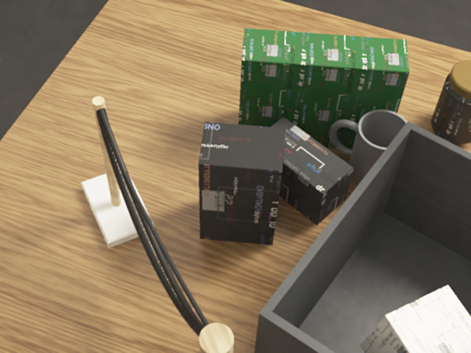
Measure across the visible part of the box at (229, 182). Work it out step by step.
Physical span ~ 9.3 cm
Edge pixels: (198, 180), (280, 186)
Apparent span = sqrt((280 - 198)**2 + (186 - 180)**2) = 82 px
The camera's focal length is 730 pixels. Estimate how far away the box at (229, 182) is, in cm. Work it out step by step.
Distance from the camera = focal length * physical span / apparent span = 730 * 9.3 / 82 = 82.8 cm
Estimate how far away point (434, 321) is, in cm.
73.2
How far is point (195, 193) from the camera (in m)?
0.972
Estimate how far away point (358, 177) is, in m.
0.974
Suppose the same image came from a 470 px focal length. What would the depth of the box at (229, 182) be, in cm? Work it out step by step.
Distance from the camera = focal length * physical span / apparent span = 470 * 9.3 / 82 = 53.3 cm
